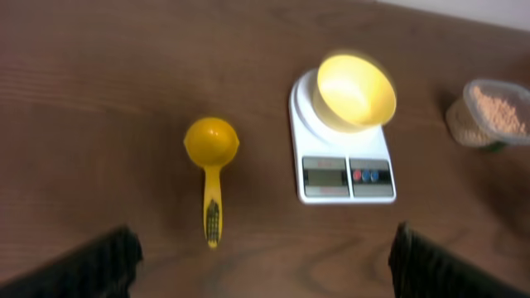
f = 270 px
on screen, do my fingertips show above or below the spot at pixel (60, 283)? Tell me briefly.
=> The fingertips appear above the spot at pixel (60, 283) in the camera image.
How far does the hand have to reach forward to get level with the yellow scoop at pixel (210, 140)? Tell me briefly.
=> About 245 millimeters along the axis.
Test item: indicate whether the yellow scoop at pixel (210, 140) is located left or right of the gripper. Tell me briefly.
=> Left.
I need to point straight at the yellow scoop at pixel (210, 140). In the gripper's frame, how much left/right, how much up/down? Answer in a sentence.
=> Move the gripper 72 millimeters to the left and 69 millimeters down.
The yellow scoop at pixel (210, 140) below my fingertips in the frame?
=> No.
